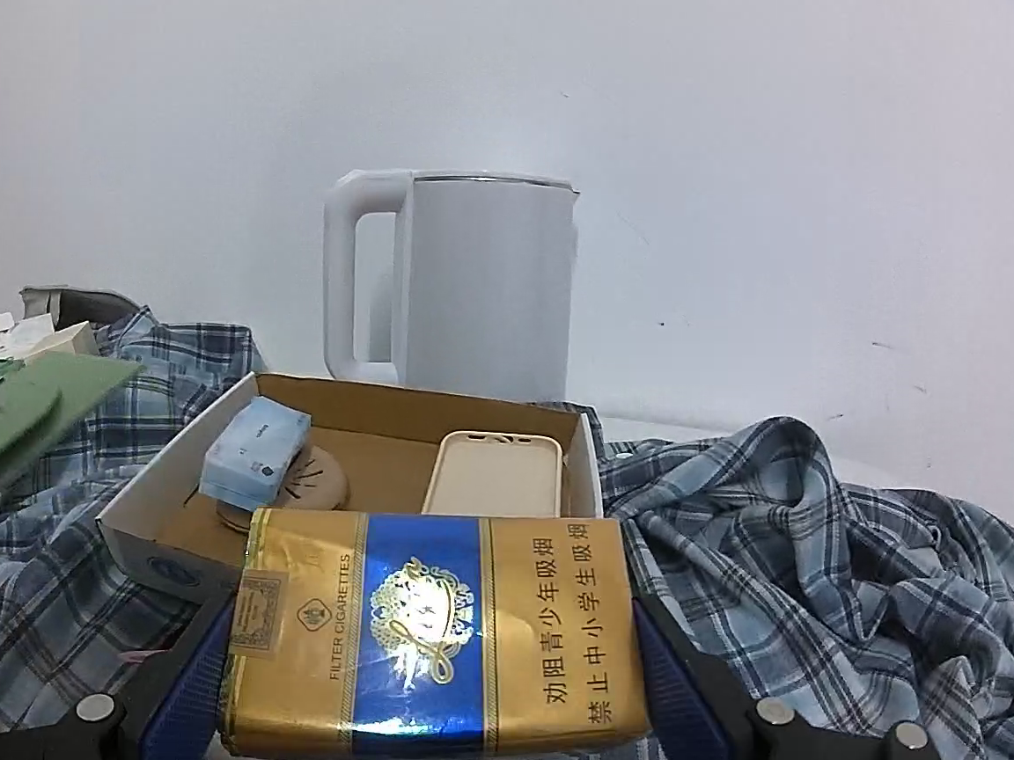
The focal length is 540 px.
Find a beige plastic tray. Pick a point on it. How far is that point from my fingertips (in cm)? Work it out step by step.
Where the fingertips would meet: pixel (434, 601), depth: about 12.9 cm
Beige plastic tray: pixel (483, 473), depth: about 30.7 cm
Forward = object depth - fingertip depth = 30.7 - 12.9 = 17.8 cm
Right of the fingertips: about 2.9 cm
Down from the fingertips: about -2.4 cm
Distance = sqrt(forward^2 + right^2 + down^2) = sqrt(17.8^2 + 2.9^2 + (-2.4)^2) = 18.2 cm
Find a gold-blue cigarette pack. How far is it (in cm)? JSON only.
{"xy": [380, 636], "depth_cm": 10.1}
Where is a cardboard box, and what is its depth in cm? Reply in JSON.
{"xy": [380, 442], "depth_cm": 37.4}
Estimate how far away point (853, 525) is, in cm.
24.4
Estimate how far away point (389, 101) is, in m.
0.417
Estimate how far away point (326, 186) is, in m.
0.466
